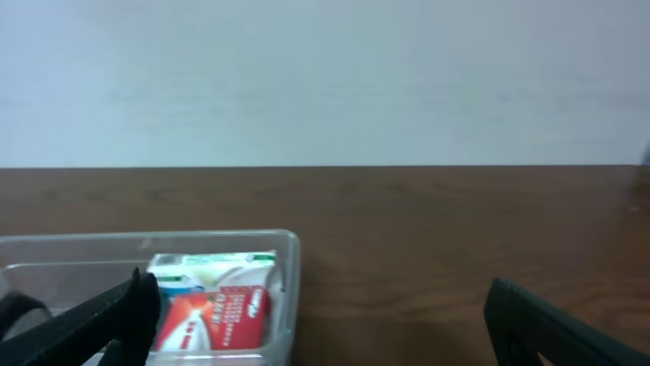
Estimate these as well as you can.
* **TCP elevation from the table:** 22.0cm.
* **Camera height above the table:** 29.8cm.
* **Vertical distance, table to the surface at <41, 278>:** 4.1cm.
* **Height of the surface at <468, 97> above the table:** 12.9cm.
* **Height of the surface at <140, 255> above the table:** 7.2cm.
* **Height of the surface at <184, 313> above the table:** 6.7cm.
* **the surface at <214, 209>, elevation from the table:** 0.0cm.
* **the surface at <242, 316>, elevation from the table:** 7.3cm.
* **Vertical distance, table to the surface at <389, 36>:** 23.0cm.
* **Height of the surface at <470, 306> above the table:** 0.0cm.
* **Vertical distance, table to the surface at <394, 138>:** 5.6cm.
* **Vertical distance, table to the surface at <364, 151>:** 3.1cm.
